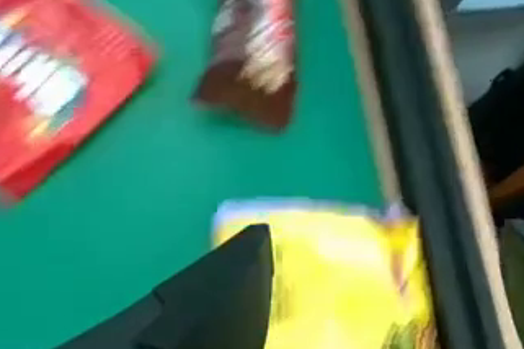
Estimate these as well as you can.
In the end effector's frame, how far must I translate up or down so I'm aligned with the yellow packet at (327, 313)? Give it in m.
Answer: Move the gripper 0.054 m down.
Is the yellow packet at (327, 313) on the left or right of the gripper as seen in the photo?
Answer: Left, no doubt.
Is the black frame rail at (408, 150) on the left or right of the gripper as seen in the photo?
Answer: Right, no doubt.
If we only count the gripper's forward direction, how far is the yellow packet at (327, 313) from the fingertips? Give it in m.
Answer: 0.053 m from the fingertips.
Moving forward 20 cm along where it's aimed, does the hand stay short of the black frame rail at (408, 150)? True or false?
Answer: False
